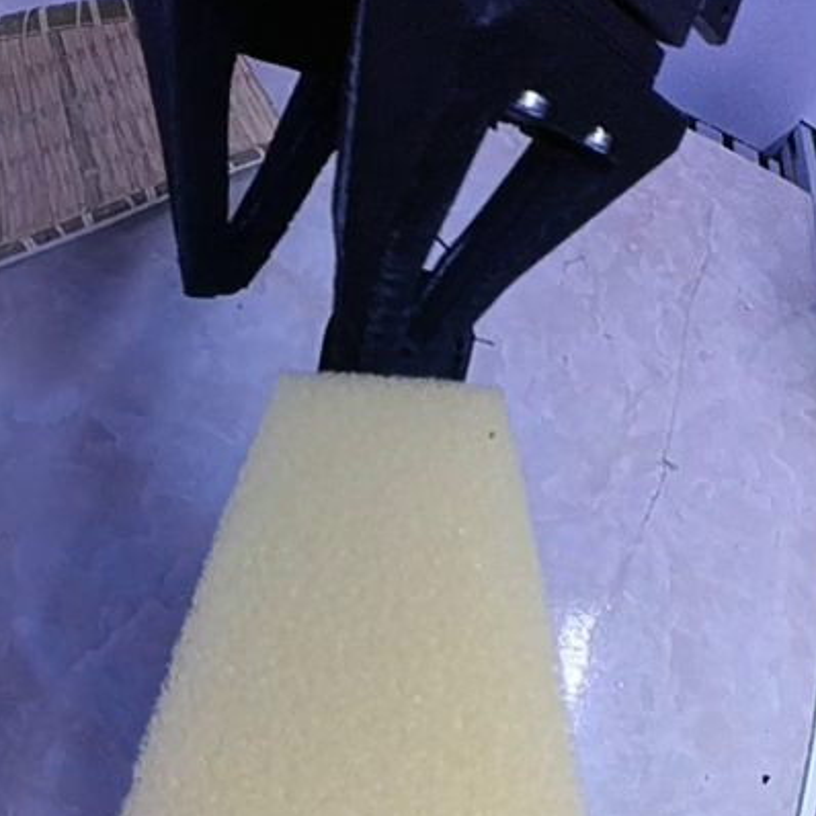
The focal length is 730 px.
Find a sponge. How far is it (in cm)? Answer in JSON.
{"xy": [355, 771], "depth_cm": 4.3}
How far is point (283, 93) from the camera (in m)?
0.324
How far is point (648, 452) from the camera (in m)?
0.282
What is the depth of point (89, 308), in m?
0.271
